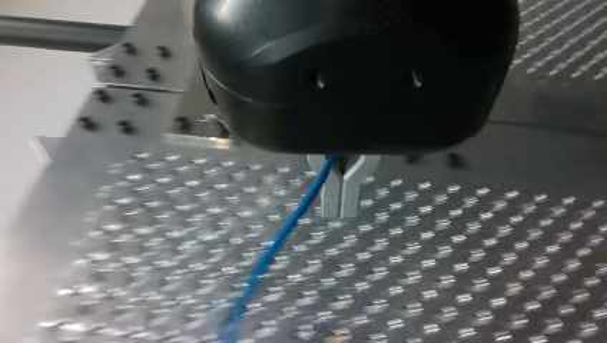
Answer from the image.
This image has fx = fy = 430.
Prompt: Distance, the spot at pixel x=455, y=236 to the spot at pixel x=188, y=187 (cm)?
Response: 18.0

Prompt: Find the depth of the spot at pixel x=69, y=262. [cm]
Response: 25.7

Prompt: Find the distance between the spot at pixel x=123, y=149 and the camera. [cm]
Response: 31.2

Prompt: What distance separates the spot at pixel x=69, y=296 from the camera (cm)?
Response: 24.5

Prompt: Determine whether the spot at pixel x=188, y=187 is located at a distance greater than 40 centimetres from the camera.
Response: Nope

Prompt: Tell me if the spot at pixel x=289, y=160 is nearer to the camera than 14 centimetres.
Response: Nope

